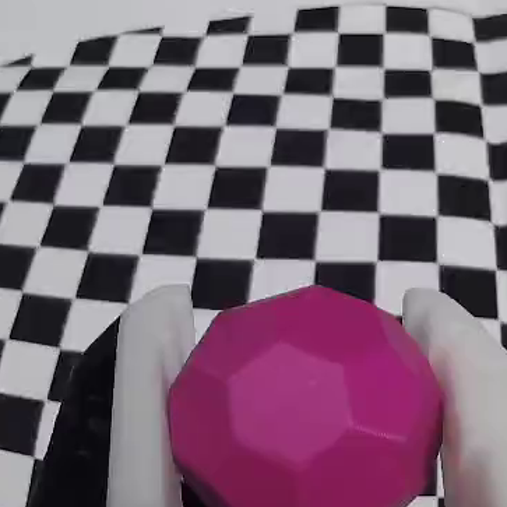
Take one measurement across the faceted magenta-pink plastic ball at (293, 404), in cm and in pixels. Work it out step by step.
Actual size: about 3.3 cm
Opposite edges: (169, 404), (440, 404)
Size in pixels = 440 - 169 = 271 px
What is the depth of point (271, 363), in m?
0.085
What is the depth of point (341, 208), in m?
0.264
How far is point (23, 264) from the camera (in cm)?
25.1
